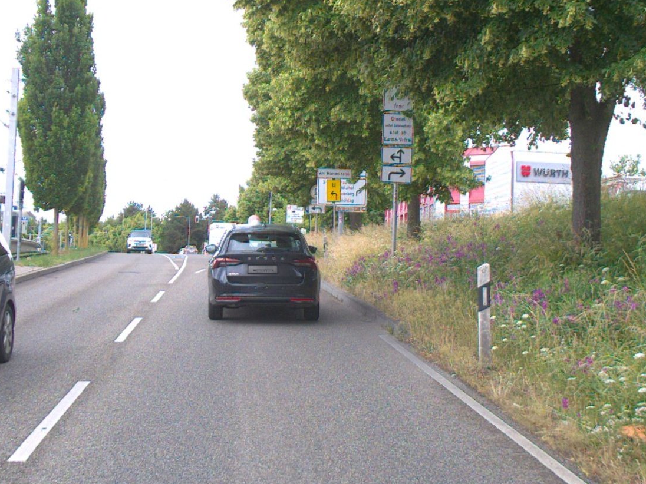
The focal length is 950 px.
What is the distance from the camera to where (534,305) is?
11.0m

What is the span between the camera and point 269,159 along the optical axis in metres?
41.2

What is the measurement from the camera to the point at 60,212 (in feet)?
138

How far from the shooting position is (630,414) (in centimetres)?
720

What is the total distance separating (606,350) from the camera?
871cm

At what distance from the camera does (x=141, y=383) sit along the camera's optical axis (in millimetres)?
9066

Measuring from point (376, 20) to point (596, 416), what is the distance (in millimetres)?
7306

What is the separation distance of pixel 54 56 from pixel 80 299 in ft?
82.0

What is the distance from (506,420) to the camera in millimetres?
7617

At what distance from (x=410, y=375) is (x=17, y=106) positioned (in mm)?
31505

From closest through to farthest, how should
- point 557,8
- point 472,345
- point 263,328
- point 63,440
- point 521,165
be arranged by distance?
point 63,440
point 557,8
point 472,345
point 263,328
point 521,165

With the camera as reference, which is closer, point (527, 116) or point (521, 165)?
point (527, 116)

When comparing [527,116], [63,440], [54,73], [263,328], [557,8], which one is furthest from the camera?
[54,73]

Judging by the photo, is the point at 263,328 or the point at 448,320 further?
the point at 263,328

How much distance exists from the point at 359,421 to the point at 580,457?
1.68m

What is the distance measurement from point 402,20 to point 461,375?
4681mm

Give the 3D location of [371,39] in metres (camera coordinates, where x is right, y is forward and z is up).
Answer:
(0.69, 13.83, 2.81)

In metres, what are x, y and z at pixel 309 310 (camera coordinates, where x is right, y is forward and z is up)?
(-0.21, 14.65, -1.00)

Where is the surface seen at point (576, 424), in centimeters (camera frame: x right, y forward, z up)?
(189, 734, -131)

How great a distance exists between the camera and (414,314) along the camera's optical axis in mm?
13328

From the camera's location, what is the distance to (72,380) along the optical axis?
361 inches

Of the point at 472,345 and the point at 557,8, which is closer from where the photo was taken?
the point at 557,8

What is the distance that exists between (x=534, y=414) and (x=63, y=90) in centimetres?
3640
